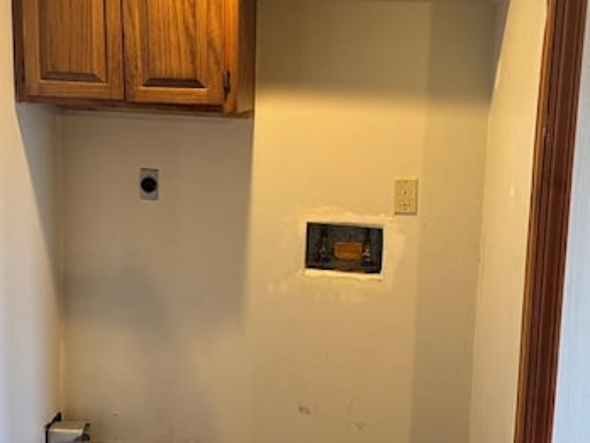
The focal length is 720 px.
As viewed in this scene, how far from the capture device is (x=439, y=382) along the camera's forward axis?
104 inches

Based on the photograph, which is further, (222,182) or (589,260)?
(222,182)

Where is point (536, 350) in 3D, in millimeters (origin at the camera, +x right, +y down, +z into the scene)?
(499, 265, 1478)

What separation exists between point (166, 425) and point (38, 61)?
1446mm

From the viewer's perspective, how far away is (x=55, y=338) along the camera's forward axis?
277 cm

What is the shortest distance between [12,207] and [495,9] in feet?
5.66

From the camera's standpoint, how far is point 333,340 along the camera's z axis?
268cm

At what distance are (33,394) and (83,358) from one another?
0.86ft

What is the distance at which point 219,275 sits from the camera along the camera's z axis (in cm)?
269

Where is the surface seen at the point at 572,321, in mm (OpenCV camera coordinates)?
(568, 204, 1462)

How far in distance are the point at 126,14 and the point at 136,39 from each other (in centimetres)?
8

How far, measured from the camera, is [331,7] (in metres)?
2.45

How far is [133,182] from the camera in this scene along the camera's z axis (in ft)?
8.74

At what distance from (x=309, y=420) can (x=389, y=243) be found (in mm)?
753

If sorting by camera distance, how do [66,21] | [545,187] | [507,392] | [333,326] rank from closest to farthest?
[545,187], [507,392], [66,21], [333,326]

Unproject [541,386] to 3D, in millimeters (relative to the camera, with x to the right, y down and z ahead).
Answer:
(512, 340, 1488)

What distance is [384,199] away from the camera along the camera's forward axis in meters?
2.55

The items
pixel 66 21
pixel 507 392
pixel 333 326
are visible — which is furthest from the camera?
pixel 333 326

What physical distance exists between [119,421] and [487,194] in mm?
1660

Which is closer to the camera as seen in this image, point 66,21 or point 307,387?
point 66,21

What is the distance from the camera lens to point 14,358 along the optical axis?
2.45 metres

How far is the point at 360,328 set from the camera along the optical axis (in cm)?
266
